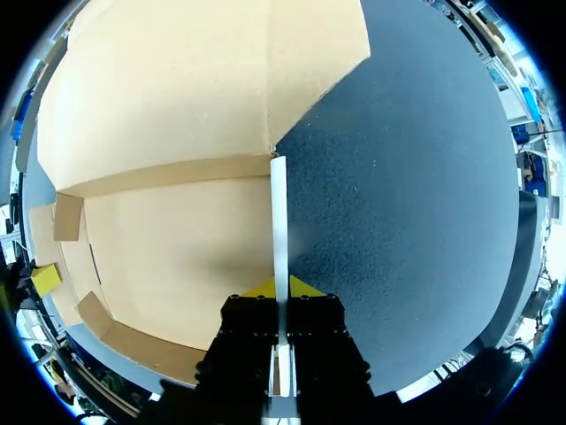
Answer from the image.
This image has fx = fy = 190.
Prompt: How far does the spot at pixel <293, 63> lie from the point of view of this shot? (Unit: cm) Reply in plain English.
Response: Along the camera's viewing axis, the spot at pixel <293, 63> is 9.9cm out.

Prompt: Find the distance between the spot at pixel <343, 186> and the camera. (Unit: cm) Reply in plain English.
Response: The estimated depth of the spot at pixel <343, 186> from the camera is 10.7cm.

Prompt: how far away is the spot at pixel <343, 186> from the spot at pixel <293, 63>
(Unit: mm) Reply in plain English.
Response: Measured point to point, the spot at pixel <293, 63> and the spot at pixel <343, 186> are 93mm apart.

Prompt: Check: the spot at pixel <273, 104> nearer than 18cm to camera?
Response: yep

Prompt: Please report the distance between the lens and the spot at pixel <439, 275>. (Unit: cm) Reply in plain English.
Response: The camera sees the spot at pixel <439, 275> at a depth of 11.5cm.

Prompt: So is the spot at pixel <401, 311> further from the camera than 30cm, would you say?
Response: nope

